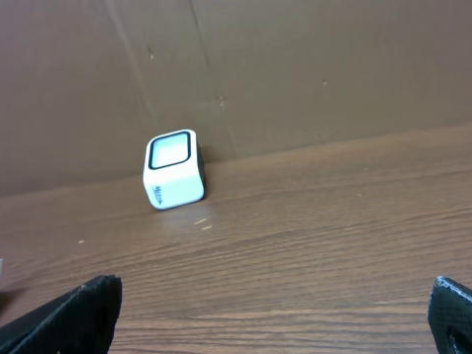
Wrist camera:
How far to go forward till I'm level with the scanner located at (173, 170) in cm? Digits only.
38.8
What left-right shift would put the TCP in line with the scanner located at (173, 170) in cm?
left 15.7
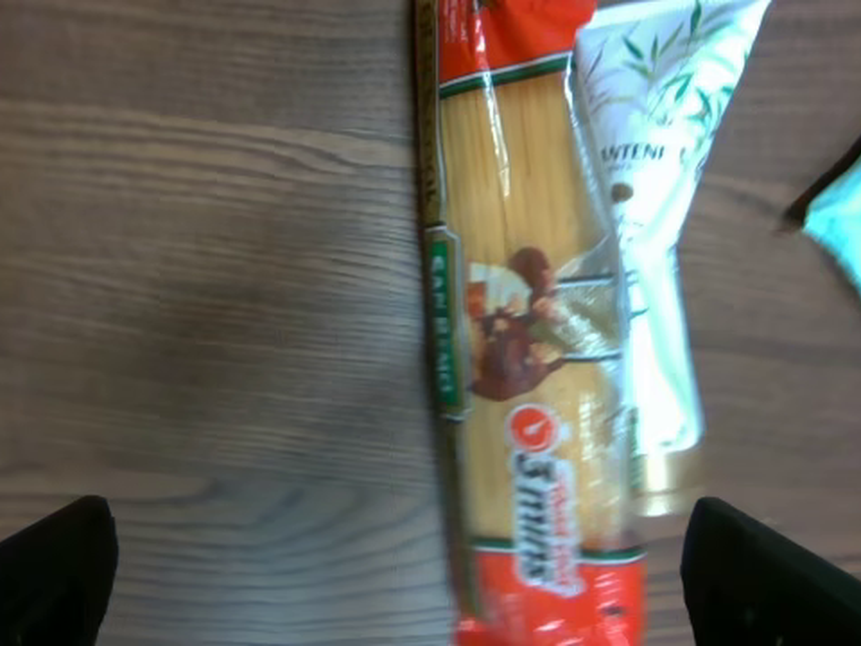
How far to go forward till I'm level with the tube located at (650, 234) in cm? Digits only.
15.0
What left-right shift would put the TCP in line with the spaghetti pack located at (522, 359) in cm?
right 5.0
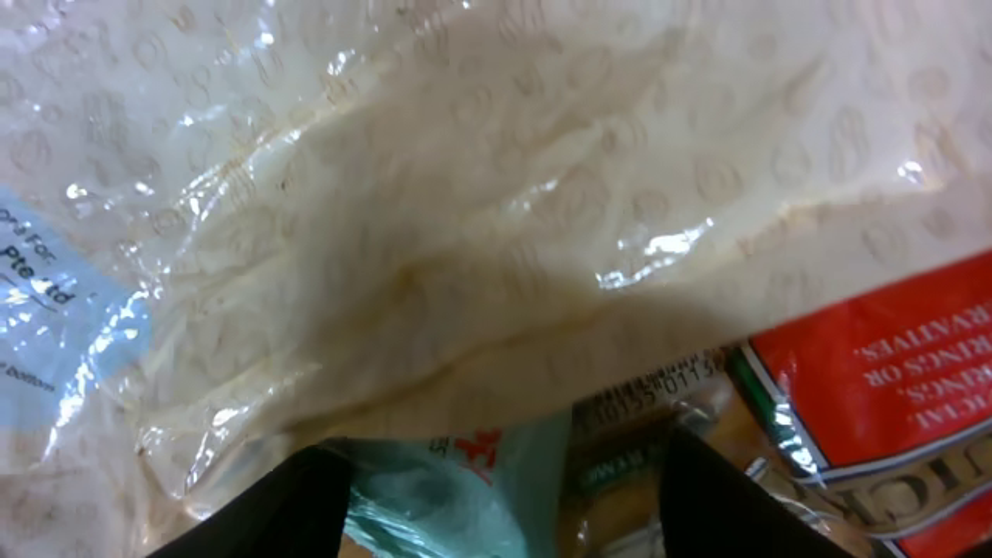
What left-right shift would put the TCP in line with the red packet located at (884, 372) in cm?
right 6.1
